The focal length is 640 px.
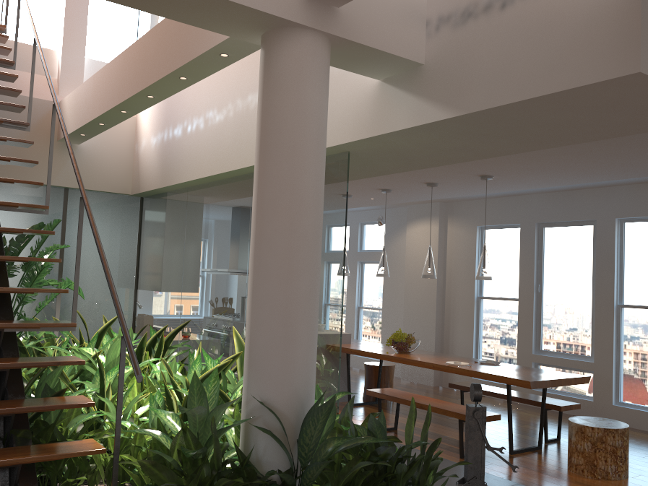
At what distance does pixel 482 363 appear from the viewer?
252 inches

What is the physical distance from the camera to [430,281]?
31.2ft

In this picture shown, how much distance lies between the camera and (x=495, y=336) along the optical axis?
8.72 meters

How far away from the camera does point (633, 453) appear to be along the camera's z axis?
19.4ft

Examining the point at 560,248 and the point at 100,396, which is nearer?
the point at 100,396

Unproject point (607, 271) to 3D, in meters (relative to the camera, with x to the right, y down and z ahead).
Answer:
(3.28, 0.33, 7.39)

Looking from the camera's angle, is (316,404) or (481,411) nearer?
(316,404)

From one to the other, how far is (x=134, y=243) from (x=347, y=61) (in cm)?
425

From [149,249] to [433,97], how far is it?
4.20 metres

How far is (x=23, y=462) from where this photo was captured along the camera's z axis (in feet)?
8.55

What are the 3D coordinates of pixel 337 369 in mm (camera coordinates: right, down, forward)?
(84, 765, 3881)

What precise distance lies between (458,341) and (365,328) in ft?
7.14

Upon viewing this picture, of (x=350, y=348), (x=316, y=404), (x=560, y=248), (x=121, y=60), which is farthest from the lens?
(x=560, y=248)

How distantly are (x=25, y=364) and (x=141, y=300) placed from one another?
12.1ft

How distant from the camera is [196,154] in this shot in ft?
17.9

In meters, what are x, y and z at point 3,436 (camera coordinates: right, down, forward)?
(-1.44, 0.87, 2.90)

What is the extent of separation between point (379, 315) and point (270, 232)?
318 inches

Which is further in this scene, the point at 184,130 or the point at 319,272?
the point at 184,130

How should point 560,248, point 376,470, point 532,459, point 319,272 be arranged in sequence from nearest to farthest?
point 319,272 → point 376,470 → point 532,459 → point 560,248

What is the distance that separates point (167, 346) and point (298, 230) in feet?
9.34

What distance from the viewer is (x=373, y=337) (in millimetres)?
10773

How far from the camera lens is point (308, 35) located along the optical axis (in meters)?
2.85

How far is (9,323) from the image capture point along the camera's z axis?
3.14 metres
